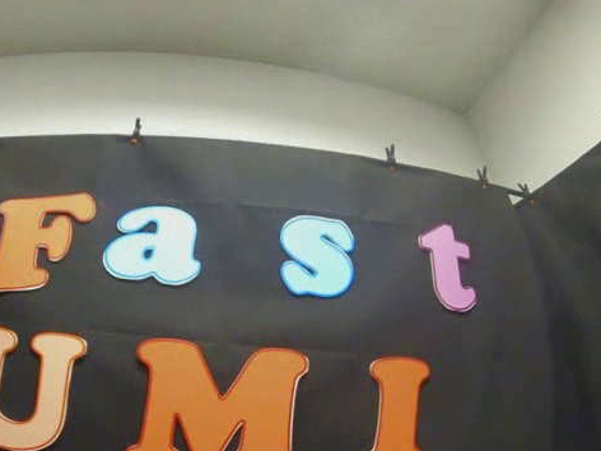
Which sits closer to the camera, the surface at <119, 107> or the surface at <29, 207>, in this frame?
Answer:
The surface at <29, 207>.
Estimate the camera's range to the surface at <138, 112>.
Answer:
86.1 inches.
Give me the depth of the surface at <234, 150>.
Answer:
44.3 inches.
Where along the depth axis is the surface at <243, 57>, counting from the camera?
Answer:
105.5 inches.
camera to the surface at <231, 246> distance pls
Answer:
36.4 inches.
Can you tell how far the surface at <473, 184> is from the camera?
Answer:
46.5 inches.
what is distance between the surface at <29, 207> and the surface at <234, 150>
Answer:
22.8 inches.
